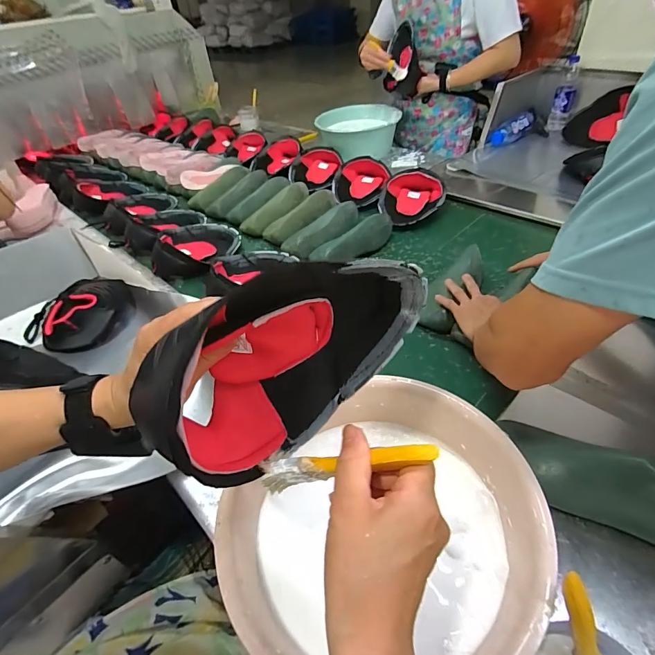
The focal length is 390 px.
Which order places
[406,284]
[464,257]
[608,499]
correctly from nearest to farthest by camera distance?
1. [406,284]
2. [608,499]
3. [464,257]

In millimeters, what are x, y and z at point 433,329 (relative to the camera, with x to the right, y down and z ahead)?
(210, 3, 762)

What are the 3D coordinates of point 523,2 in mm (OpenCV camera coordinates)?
(899, -1495, 1771)

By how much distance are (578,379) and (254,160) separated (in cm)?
133.1

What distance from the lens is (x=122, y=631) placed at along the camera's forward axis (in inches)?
16.78

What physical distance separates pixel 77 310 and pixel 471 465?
0.703m

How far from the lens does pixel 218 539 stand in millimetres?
363

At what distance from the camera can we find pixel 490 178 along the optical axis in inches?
49.16

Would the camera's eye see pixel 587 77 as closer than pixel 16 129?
Yes

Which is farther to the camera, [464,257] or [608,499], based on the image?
[464,257]

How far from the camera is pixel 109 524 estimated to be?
0.622 metres

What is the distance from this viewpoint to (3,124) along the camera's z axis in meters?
1.593

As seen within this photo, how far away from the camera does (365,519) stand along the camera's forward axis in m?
0.228

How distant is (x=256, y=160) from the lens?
1.515m

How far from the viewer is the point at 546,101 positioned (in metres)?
1.515

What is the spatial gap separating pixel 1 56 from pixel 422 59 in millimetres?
1585

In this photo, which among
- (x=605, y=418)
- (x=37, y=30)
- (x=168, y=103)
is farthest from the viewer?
(x=168, y=103)

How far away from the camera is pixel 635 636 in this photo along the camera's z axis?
0.381 m

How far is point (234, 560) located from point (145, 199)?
1.270 metres

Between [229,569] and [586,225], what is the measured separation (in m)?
0.414

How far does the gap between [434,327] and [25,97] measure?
6.294 feet

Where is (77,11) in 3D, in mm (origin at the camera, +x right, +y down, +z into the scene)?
(-1094, -1385, 1688)

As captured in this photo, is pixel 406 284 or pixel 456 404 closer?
pixel 406 284
